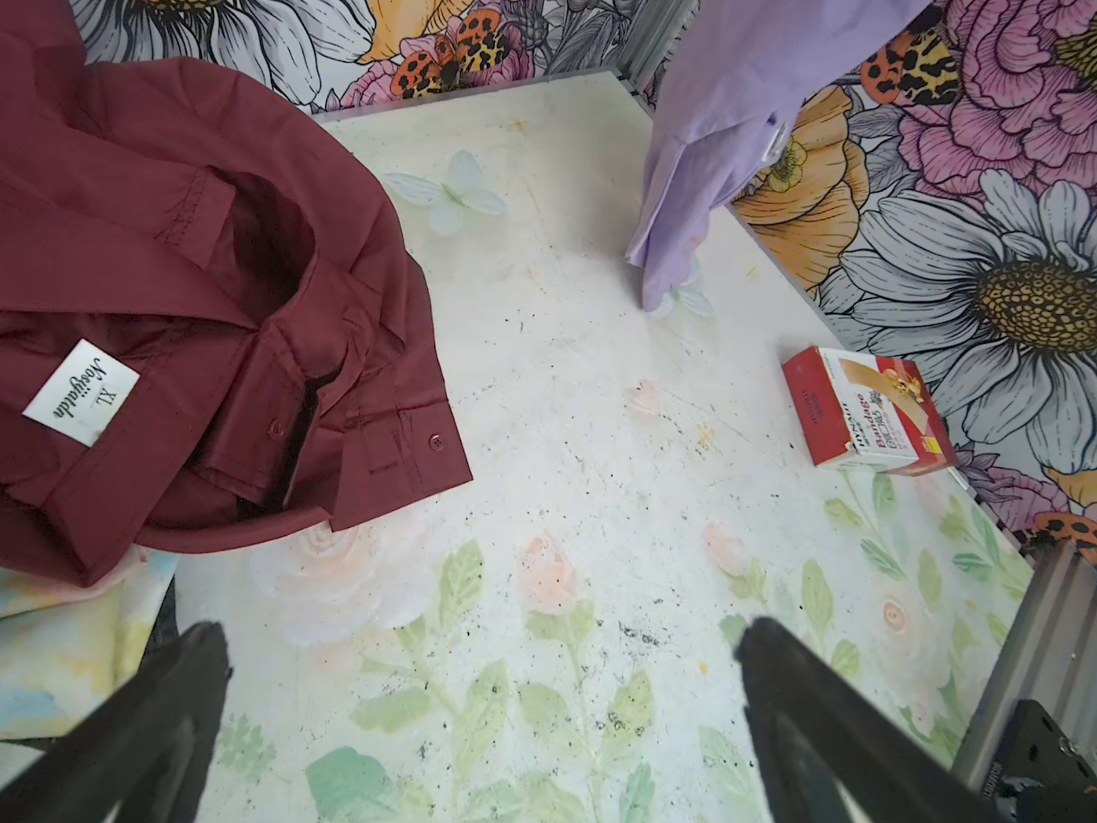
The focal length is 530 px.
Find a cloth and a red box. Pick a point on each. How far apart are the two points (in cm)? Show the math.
Cloth: at (5, 201), depth ≈ 20.0 cm
Red box: at (869, 417), depth ≈ 48.9 cm
Difference in the image plane ≈ 54.7 cm
Depth difference = 48.9 − 20.0 = 28.9 cm
Straight-line distance = √(difference in the image plane² + depth difference²) = √(54.7² + 28.9²) = 61.9 cm
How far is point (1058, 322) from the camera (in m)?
0.512
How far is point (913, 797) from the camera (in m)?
0.061
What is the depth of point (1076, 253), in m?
0.487
